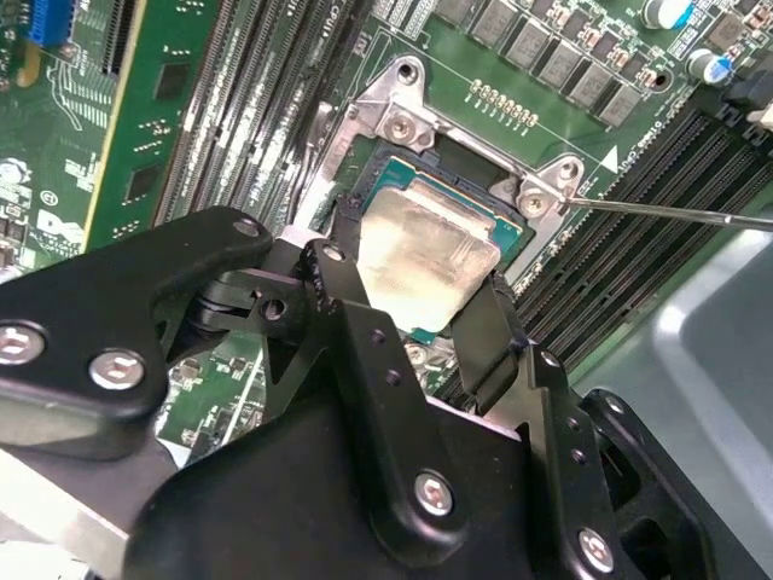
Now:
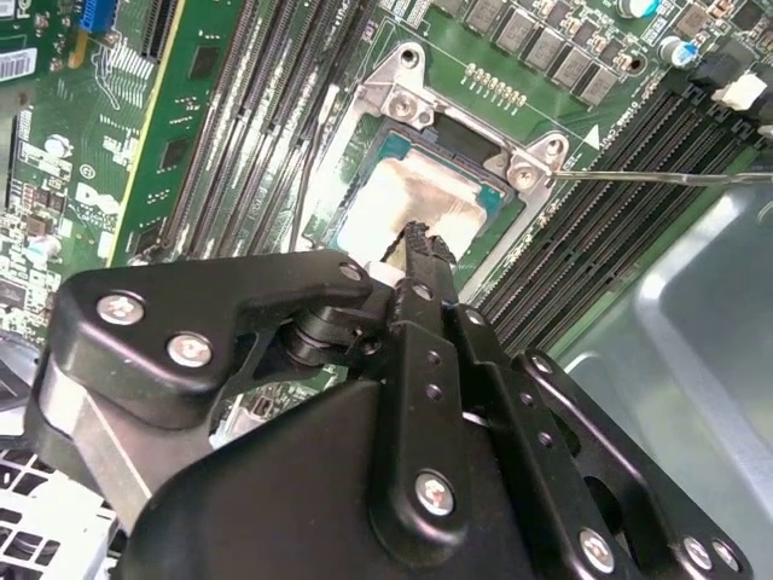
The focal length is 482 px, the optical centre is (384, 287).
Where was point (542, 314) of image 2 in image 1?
[552, 347]
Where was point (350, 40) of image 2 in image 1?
[340, 54]
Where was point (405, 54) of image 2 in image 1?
[402, 69]
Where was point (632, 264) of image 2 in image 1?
[650, 294]
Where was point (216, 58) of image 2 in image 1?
[186, 76]
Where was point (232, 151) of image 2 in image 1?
[209, 176]
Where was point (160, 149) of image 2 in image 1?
[124, 179]
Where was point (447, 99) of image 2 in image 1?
[449, 119]
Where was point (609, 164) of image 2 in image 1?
[629, 190]
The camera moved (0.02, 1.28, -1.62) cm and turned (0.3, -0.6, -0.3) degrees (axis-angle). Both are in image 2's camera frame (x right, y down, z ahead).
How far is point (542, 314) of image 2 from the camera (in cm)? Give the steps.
Match in image 1: (552, 347)
Lens distortion: small
Without the rotation = (552, 347) rotated by (-0.3, 0.6, 0.3) degrees = (557, 351)
Parallax in y = 351 − 314 = 37 px
Pixels from centre = 351 − 287 = 64 px
Depth = (focal length × move down − pixels from centre × move ahead) / parallax = (482 × 1.28 − 64 × (-1.62)) / 37 = (616.96 − (-103.68)) / 37 = 720.64 / 37 = 19.5 cm
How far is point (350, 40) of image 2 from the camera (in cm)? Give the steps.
Match in image 1: (340, 54)
Lens distortion: small
Without the rotation = (340, 54) rotated by (-0.3, 0.6, 0.3) degrees = (346, 57)
Parallax in y = 57 − 40 = 17 px
Pixels from centre = 57 − 287 = -230 px
Depth = (focal length × move down − pixels from centre × move ahead) / parallax = (482 × 1.28 − (-230) × (-1.62)) / 17 = (616.96 − 372.6) / 17 = 244.36 / 17 = 14.4 cm
